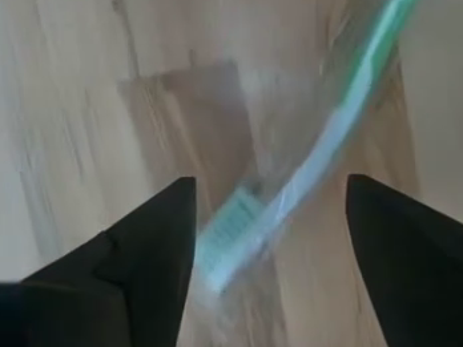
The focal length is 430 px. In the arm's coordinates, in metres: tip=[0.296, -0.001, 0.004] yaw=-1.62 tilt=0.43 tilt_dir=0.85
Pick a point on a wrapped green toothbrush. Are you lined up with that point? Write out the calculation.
Wrapped green toothbrush: at (341, 100)
Where the gripper would land: (288, 180)
Gap right in the picture ≈ 0.015 m
Gap up in the picture ≈ 0.024 m
Picture right, in the arm's axes = (cos(yaw), sin(yaw)) = (cos(-1.62), sin(-1.62)) = (-0.049, -0.999)
Picture up, in the arm's axes = (-sin(yaw), cos(yaw)) = (0.999, -0.049)
Move = gap right × picture right + gap up × picture up = 0.015 × (-0.049, -0.999) + 0.024 × (0.999, -0.049) = (0.023, -0.016) m
Goal = tip + move = (0.296, -0.001) + (0.023, -0.016) = (0.319, -0.017) m
Distance to move = √(0.023² + (-0.016)²) = 0.028 m
Lined up (within 0.02 m)? 0.028 ≥ 0.02, so no
